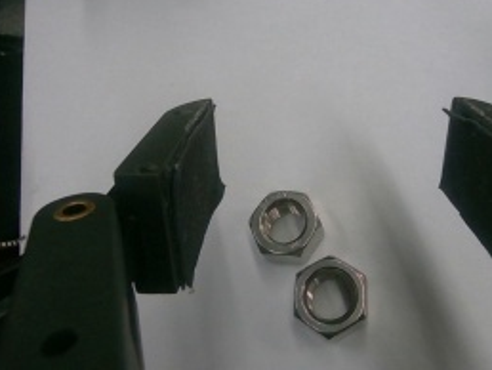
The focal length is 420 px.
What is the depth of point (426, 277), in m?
0.13
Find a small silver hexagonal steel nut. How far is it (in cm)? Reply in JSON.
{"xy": [328, 269], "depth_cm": 12.3}
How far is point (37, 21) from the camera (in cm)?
21.8
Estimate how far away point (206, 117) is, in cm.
9.6
